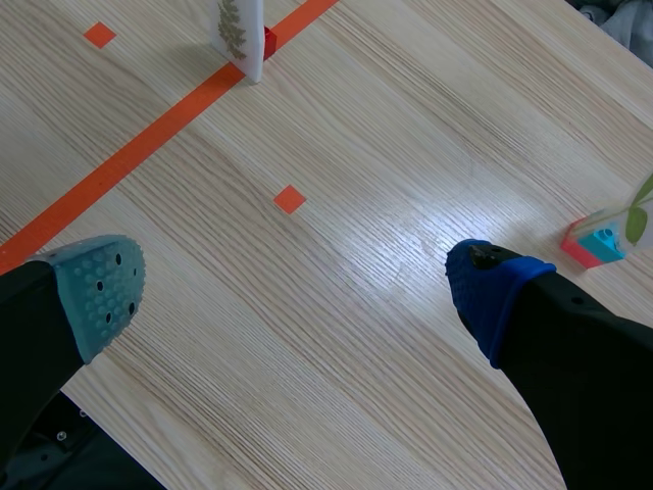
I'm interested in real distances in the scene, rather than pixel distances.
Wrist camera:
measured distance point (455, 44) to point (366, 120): 13.8 cm
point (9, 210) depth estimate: 29.2 cm
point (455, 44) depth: 40.5 cm
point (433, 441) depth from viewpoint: 30.2 cm
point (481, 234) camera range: 35.6 cm
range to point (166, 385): 28.1 cm
